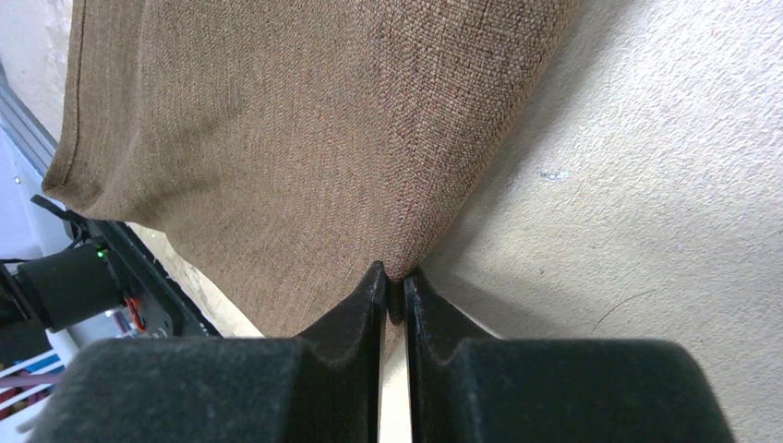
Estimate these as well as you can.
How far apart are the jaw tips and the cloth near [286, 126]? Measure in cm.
About 7.0 cm.
